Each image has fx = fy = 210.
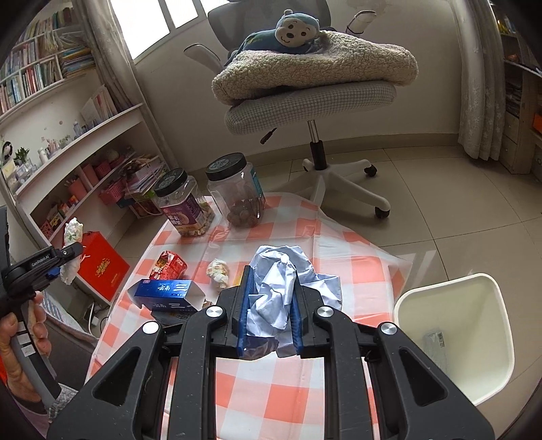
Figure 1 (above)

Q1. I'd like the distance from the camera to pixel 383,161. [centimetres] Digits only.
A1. 101.9

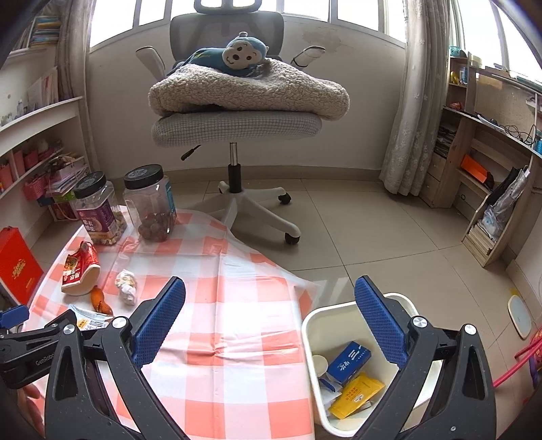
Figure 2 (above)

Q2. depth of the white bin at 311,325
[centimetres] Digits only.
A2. 31.3

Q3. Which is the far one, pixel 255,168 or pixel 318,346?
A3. pixel 255,168

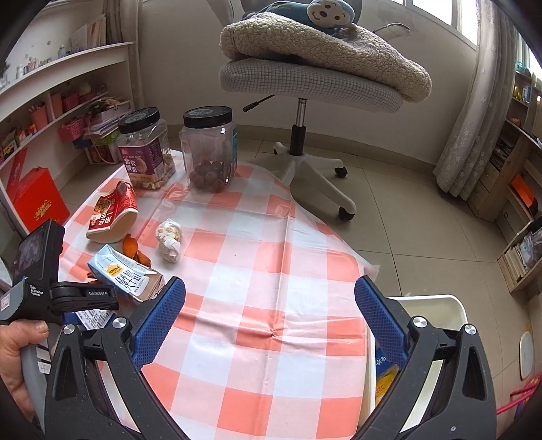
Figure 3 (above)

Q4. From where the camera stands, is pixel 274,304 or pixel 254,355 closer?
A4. pixel 254,355

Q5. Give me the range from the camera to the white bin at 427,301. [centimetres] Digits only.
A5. 26.2

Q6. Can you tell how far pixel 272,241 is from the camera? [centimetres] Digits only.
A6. 33.4

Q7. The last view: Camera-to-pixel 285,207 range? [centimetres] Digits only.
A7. 38.7

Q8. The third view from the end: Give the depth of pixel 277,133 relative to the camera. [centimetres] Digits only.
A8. 122.3

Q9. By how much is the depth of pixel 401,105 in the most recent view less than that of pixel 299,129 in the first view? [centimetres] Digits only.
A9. 77.4

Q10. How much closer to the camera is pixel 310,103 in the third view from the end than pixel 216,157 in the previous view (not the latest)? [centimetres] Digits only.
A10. 83.1

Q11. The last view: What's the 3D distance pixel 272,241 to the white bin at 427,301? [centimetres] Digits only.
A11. 29.2

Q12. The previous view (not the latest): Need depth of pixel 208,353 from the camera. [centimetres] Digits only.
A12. 24.8

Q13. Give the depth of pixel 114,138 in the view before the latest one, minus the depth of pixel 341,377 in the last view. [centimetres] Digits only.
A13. 81.3

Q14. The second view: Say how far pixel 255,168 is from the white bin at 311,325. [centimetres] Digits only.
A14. 112.5

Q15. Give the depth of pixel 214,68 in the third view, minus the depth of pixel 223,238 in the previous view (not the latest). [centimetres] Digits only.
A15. 45.5

